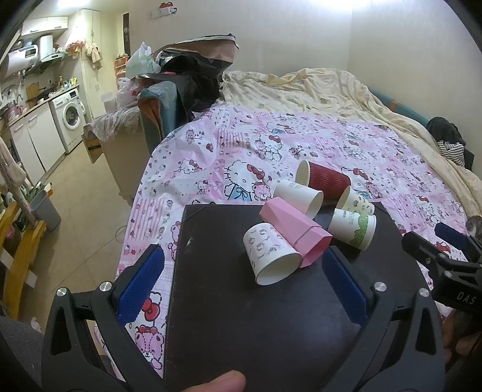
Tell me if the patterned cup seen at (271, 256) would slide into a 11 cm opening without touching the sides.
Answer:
Yes
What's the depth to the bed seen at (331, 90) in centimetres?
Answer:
119.9 cm
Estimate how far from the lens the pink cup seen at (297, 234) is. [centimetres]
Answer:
25.4 cm
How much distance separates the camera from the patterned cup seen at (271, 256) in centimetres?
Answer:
21.8 cm
